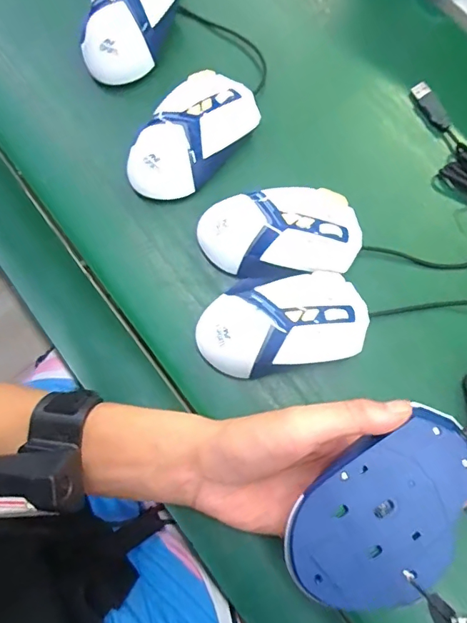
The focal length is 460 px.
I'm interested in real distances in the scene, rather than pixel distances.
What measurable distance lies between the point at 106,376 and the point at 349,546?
0.714ft

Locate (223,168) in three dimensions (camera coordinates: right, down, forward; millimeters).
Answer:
(-8, -119, 380)

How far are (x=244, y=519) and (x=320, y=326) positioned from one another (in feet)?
0.437

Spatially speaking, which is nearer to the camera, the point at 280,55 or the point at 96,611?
the point at 96,611

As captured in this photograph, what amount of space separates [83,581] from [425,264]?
16.29 inches

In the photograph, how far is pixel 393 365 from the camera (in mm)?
342

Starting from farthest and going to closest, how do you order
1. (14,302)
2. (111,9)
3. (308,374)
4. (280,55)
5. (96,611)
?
(14,302) → (280,55) → (96,611) → (111,9) → (308,374)

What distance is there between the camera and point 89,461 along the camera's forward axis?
287mm

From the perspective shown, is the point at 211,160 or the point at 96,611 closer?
the point at 211,160

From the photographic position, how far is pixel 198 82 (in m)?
0.374

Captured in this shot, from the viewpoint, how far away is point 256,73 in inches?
16.24

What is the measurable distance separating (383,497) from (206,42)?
1.291 feet

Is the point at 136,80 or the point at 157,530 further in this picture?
the point at 157,530

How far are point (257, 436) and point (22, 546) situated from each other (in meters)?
0.253

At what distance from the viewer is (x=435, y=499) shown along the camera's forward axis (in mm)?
241

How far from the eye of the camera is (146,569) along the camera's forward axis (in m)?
0.468

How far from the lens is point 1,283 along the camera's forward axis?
1.199 metres

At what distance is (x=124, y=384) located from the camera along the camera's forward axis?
36.4 cm

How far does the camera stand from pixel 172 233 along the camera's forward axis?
1.239 ft

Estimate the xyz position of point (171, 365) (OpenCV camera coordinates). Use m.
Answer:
(-0.047, 0.041, 0.350)

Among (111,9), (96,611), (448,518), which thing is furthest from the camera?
(96,611)

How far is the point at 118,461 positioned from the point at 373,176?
31.6 cm

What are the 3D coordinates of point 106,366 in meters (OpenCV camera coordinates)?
(-0.101, 0.044, 0.365)
